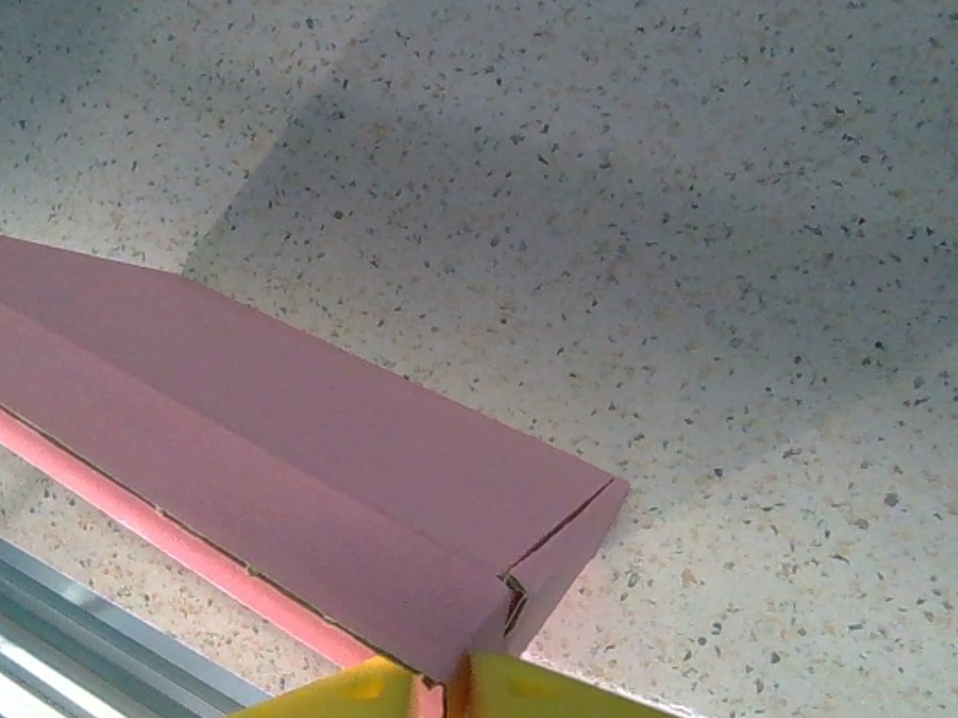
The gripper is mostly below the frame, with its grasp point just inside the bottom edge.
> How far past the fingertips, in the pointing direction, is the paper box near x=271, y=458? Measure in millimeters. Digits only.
31
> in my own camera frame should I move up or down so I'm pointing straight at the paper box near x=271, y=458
up
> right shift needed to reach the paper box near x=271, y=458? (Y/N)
N.
